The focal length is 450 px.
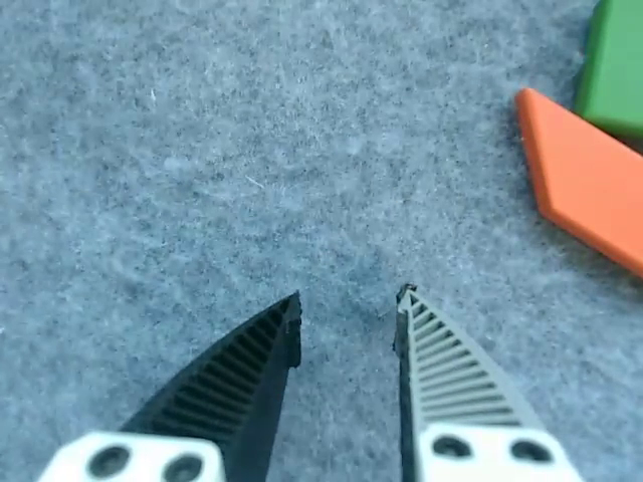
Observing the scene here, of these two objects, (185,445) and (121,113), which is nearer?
(185,445)

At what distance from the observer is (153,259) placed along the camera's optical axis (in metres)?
0.14

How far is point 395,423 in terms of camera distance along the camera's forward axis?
5.10 inches

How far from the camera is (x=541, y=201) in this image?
124 mm

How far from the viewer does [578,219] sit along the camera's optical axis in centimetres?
11.9

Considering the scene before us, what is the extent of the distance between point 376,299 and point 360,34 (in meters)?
0.08

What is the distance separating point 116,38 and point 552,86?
0.426 feet

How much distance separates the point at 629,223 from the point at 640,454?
0.210 ft

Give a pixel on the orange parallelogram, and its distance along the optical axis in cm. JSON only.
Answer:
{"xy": [588, 197], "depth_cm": 11.8}

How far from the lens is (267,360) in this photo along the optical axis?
102mm

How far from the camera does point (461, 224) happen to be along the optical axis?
0.13 m

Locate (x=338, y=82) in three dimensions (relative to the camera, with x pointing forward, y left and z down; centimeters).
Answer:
(13.4, -0.4, -4.7)

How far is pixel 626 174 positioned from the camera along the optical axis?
0.386 ft

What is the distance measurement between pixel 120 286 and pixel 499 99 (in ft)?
0.41

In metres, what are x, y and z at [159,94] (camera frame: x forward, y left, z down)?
(0.137, 0.049, -0.045)

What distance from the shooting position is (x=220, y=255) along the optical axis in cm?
13.4

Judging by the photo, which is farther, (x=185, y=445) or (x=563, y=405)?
(x=563, y=405)
